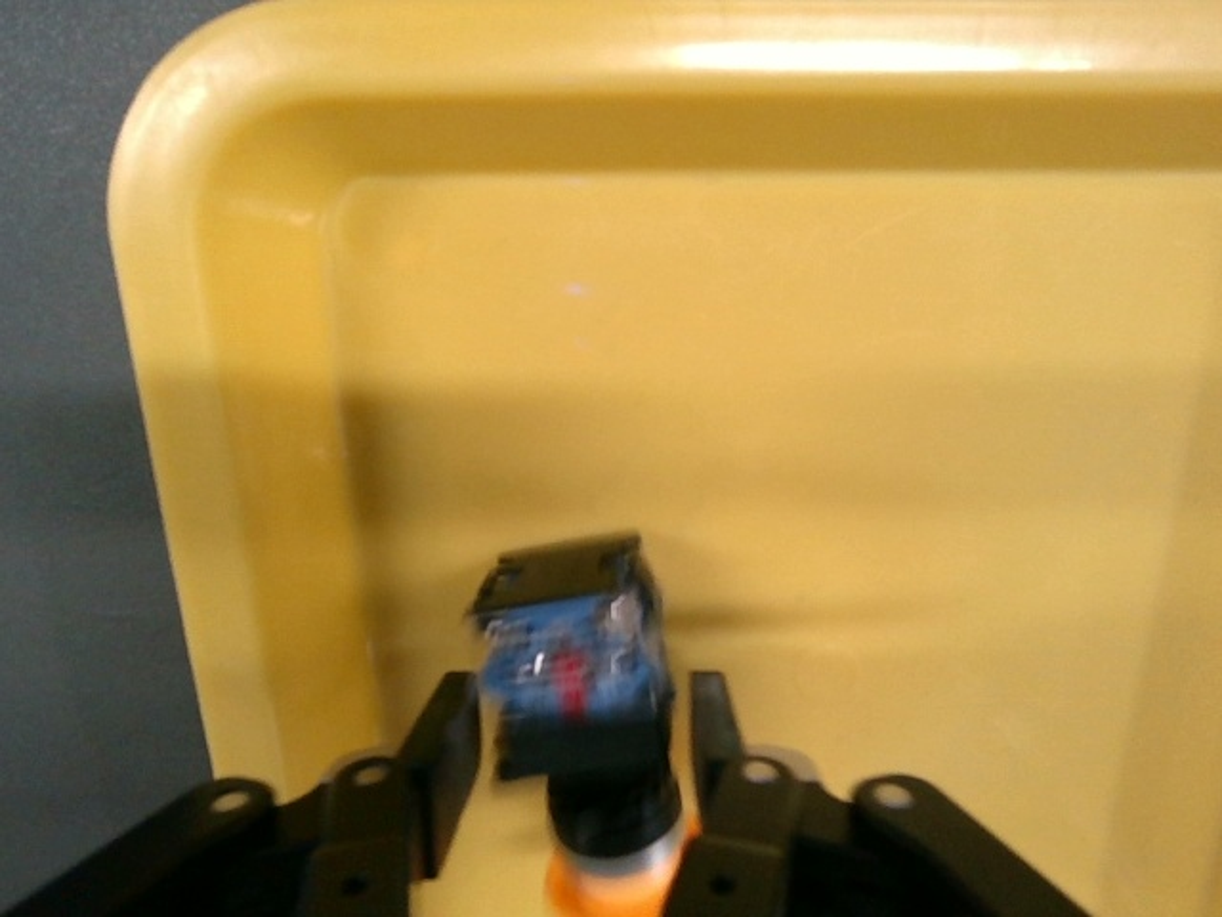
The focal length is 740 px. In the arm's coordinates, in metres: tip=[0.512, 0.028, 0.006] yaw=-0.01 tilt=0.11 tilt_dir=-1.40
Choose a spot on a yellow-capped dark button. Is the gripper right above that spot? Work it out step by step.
Yellow-capped dark button: pixel (569, 669)
Going straight down, the gripper lands at: (567, 730)
Error right in the image: about 0.003 m
Error up in the image: about 0.027 m
Image right, in the arm's axes = (cos(yaw), sin(yaw)) = (cos(-0.01), sin(-0.01)) = (1.000, -0.010)
Image up, in the arm's axes = (-sin(yaw), cos(yaw)) = (0.010, 1.000)
Move = error right * image right + error up * image up = 0.003 * (1.000, -0.010) + 0.027 * (0.010, 1.000) = (0.003, 0.027) m
Goal = tip + move = (0.512, 0.028) + (0.003, 0.027) = (0.515, 0.055) m
Distance to move = sqrt(0.003^2 + 0.027^2) = 0.027 m
Lined up (within 0.02 m)? 0.027 >= 0.02, so no
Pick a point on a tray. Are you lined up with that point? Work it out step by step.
Tray: pixel (860, 383)
Going straight down, the gripper lands at: (567, 730)
Error right in the image: about 0.065 m
Error up in the image: about 0.075 m
Image right, in the arm's axes = (cos(yaw), sin(yaw)) = (cos(-0.01), sin(-0.01)) = (1.000, -0.010)
Image up, in the arm's axes = (-sin(yaw), cos(yaw)) = (0.010, 1.000)
Move = error right * image right + error up * image up = 0.065 * (1.000, -0.010) + 0.075 * (0.010, 1.000) = (0.066, 0.074) m
Goal = tip + move = (0.512, 0.028) + (0.066, 0.074) = (0.578, 0.102) m
Distance to move = sqrt(0.066^2 + 0.074^2) = 0.099 m
Lined up (within 0.02 m)? 0.099 >= 0.02, so no
